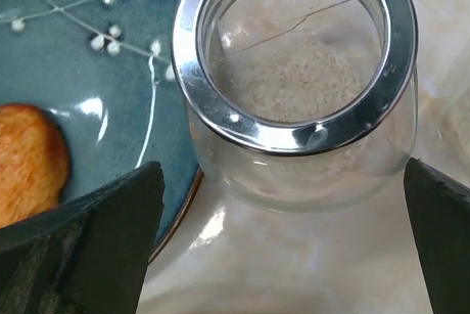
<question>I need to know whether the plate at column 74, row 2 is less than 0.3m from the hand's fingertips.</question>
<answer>yes</answer>
